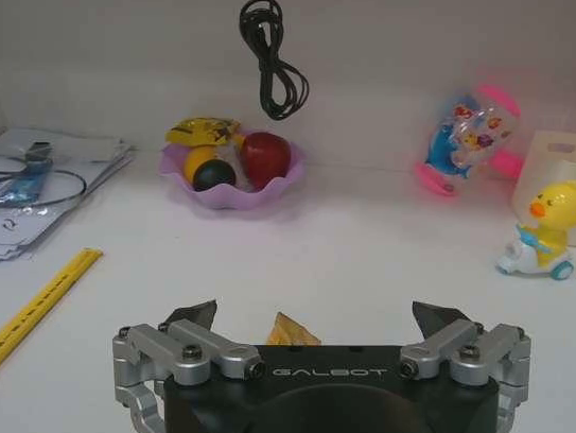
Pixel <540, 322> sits 0.445 m from the camera.
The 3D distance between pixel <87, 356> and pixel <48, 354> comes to 0.035 m.
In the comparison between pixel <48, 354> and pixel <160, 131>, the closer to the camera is pixel <48, 354>.
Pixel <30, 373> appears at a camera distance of 0.363 m.
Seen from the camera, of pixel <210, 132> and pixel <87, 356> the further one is pixel <210, 132>.
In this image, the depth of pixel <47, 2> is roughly 0.633 m.
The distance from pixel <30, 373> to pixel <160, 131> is 0.469 m.
